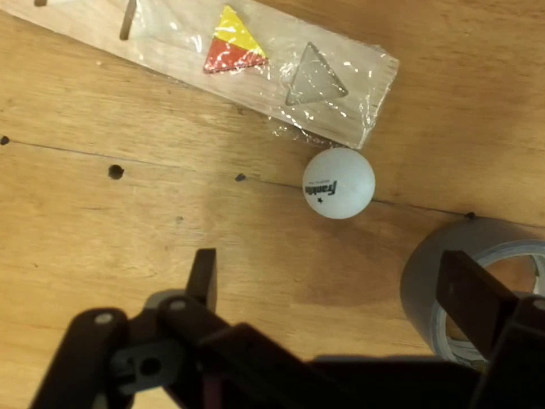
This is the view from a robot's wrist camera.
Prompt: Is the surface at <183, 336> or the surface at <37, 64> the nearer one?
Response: The surface at <183, 336>

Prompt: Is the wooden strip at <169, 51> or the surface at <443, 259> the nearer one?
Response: The surface at <443, 259>

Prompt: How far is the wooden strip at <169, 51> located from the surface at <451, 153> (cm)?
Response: 17.4 cm

